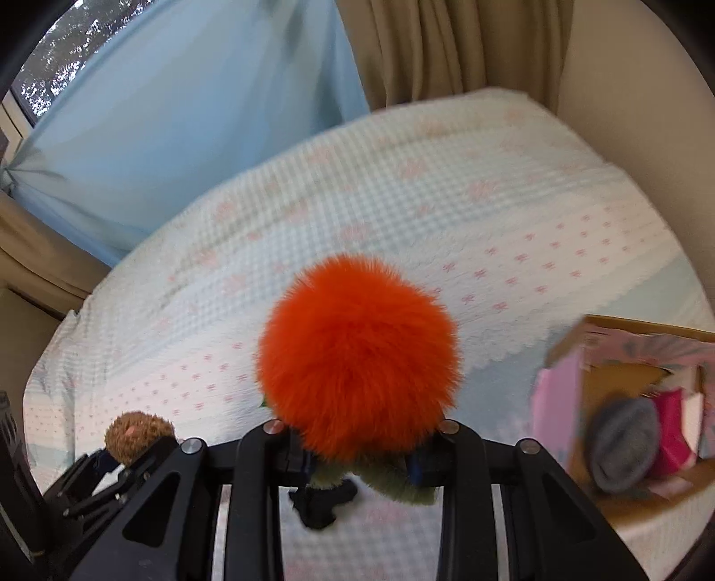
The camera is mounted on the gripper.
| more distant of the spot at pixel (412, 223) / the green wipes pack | Not in view |
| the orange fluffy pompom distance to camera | 3 inches |
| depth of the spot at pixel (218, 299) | 15 inches |
